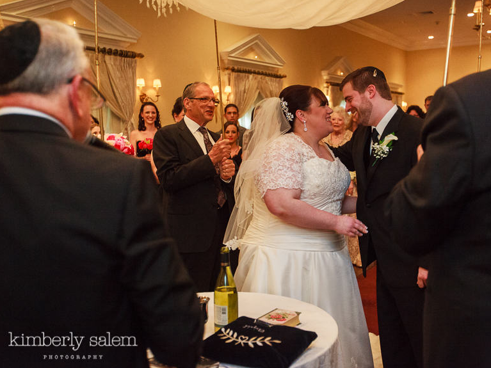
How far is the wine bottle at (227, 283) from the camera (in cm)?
177.9
